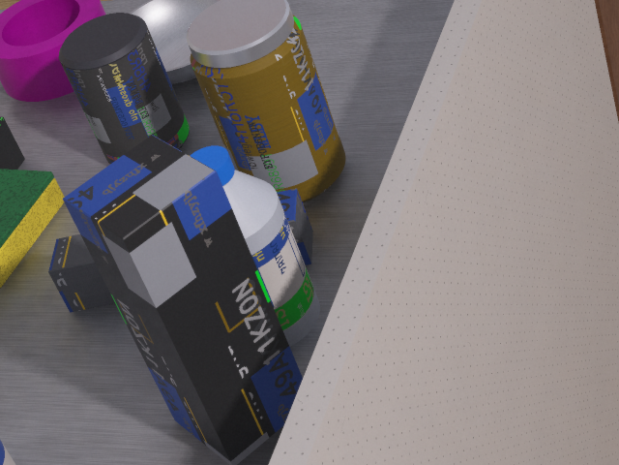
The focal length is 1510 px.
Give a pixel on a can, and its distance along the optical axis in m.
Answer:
(122, 84), 1.174 m

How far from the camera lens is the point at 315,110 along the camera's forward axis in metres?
1.099

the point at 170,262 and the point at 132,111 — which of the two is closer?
the point at 170,262

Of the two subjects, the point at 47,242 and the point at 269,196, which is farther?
the point at 47,242

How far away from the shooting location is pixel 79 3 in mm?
1375

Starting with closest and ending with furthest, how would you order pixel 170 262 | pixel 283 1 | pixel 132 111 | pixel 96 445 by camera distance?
pixel 170 262, pixel 96 445, pixel 283 1, pixel 132 111

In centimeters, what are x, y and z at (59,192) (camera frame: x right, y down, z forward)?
(-20.2, -3.2, 121.8)

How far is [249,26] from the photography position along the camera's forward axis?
41.85 inches

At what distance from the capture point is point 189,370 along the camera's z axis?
89.5 cm

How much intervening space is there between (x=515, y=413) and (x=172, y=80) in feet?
1.383

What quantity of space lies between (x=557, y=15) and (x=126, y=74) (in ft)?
1.131

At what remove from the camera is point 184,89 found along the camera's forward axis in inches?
51.36

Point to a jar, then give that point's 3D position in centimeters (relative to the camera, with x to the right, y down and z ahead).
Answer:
(266, 95), at (-3.0, -9.7, 106.6)

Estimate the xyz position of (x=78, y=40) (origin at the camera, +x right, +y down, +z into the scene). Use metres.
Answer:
(-0.183, -0.152, 1.194)

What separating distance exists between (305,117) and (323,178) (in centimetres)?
5.6

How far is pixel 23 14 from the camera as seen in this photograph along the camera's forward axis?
140.0cm

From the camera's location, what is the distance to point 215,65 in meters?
1.058

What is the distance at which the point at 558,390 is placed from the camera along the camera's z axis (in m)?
1.191

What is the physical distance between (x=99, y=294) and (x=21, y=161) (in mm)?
233
